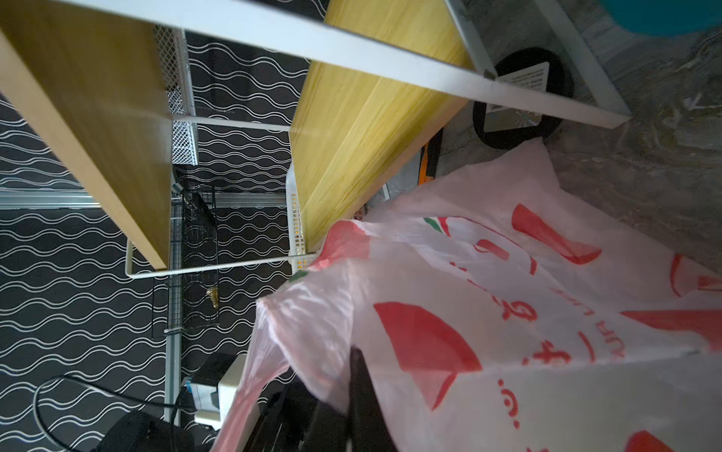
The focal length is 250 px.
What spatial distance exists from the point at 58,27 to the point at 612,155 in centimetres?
32.6

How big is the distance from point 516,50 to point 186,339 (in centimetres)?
87.6

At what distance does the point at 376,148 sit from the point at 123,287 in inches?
31.74

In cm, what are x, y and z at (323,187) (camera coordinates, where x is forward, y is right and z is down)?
(29.0, -2.9, -3.4)

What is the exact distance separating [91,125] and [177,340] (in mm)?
716

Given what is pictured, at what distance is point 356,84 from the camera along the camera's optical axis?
21.3 cm

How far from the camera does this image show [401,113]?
0.163m

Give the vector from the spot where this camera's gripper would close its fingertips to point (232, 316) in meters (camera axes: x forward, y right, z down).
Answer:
(0.658, -0.343, 0.222)

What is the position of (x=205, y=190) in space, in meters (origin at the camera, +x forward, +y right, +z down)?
(0.772, -0.436, -0.082)

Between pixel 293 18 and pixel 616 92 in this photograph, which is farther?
pixel 616 92

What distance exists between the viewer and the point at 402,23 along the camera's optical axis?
158 millimetres

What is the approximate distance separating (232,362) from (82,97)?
18.8 centimetres

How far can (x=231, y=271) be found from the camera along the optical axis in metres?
0.796

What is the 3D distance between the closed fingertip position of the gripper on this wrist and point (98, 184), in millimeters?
151

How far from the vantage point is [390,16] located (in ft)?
0.553

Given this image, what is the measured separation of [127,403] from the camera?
1.942 ft

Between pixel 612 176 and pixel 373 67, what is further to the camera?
pixel 612 176

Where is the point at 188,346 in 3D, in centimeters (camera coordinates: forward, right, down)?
(68.0, -43.1, 32.2)

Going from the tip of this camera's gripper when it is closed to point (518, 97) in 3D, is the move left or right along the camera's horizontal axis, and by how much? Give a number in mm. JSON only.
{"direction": "right", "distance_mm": 89}

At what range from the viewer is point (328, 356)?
0.083 m

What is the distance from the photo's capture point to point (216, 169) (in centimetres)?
73.3

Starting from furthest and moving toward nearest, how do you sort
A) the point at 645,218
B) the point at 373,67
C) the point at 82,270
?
the point at 82,270 > the point at 645,218 > the point at 373,67

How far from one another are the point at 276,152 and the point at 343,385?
0.710 meters

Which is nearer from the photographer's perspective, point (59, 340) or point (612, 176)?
point (612, 176)

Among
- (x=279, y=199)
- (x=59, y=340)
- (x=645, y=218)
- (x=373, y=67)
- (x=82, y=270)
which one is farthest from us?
(x=279, y=199)

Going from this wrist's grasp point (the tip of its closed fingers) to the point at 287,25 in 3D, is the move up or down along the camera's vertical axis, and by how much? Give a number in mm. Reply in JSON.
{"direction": "up", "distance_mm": 106}

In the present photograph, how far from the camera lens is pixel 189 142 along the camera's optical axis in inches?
16.07
